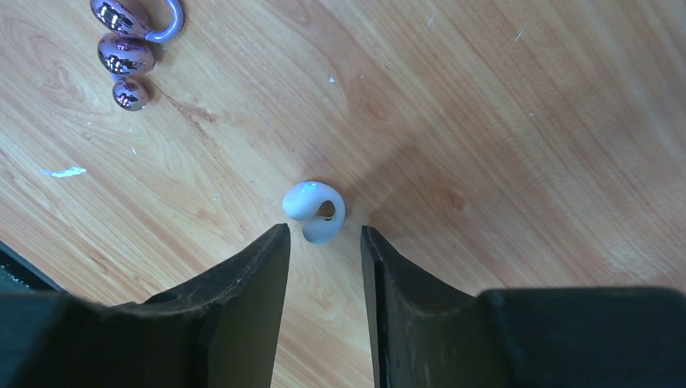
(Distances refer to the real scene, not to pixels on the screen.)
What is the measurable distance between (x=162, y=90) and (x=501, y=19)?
5.09 inches

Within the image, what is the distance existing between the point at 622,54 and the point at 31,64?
22.9 centimetres

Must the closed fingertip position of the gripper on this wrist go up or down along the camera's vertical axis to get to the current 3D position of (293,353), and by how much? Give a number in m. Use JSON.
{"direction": "down", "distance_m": 0.081}

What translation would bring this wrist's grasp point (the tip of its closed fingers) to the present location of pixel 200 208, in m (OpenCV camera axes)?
(-0.063, -0.010, 0.022)

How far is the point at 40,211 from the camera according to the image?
21.1 cm

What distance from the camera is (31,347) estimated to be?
32 mm

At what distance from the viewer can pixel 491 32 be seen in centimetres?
10.2

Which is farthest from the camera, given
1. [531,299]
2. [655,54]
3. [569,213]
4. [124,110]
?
[124,110]

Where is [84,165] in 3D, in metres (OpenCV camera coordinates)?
(-0.134, -0.014, 0.180)

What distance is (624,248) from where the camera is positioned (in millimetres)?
123

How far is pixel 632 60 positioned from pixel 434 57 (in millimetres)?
54

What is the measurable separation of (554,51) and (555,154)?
0.033 meters

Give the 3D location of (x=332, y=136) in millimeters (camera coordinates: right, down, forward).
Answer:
(-3, -21, 133)

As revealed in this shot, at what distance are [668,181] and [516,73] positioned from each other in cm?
6.0

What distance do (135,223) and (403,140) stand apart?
0.512ft

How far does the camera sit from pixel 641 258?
4.84 inches

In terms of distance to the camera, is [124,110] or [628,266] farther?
[124,110]

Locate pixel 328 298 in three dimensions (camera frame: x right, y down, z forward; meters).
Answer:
(-0.006, 0.055, 0.179)

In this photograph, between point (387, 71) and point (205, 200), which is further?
point (205, 200)

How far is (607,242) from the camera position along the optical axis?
12.4 centimetres

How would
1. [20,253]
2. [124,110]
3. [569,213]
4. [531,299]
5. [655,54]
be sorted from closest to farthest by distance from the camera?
[531,299] → [655,54] → [569,213] → [124,110] → [20,253]

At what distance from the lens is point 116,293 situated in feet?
0.769

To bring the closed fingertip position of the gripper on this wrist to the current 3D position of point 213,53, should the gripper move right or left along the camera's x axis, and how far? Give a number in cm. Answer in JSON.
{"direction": "left", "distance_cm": 4.1}

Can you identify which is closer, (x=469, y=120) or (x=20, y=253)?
(x=469, y=120)

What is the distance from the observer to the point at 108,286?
232mm

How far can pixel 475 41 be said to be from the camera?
10.5cm

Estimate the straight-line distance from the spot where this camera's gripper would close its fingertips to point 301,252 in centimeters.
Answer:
2.5
